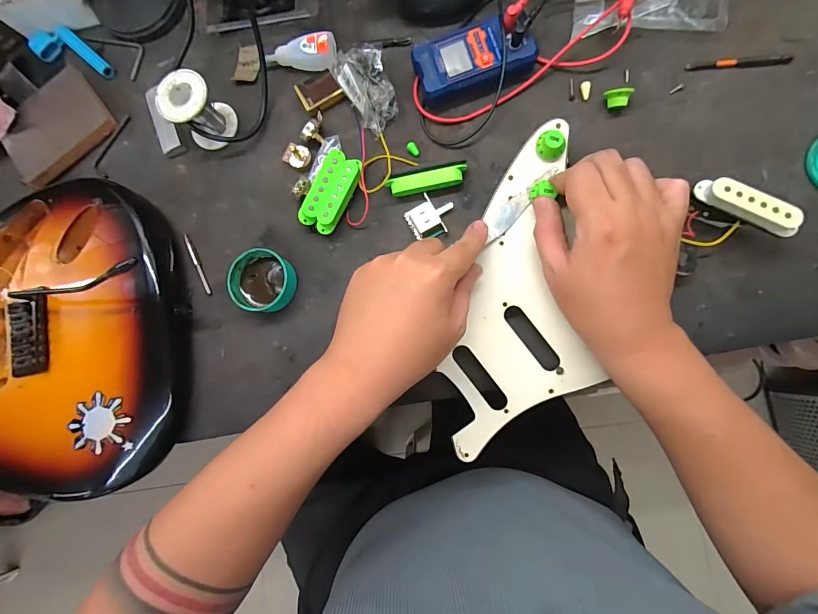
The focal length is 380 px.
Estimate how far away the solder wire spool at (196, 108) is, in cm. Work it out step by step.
Edge pixels: (163, 78), (233, 136)
Physical size ≈ 9.5 cm
Size in pixels = √((233 - 163)² + (136 - 78)²) = 91 px
Distance from the camera = focal length × physical size / size in pixels = 380 × 9.5 / 91 = 39.7 cm
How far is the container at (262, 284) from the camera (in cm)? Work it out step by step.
Edge pixels: (226, 280), (297, 280)
Physical size ≈ 7.1 cm
Size in pixels = 297 - 226 = 71 px
Distance from the camera = focal length × physical size / size in pixels = 380 × 7.1 / 71 = 38.0 cm
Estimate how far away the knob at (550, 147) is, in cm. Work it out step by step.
Edge pixels: (550, 130), (550, 162)
Physical size ≈ 2.8 cm
Size in pixels = 162 - 130 = 32 px
Distance from the camera = focal length × physical size / size in pixels = 380 × 2.8 / 32 = 33.2 cm
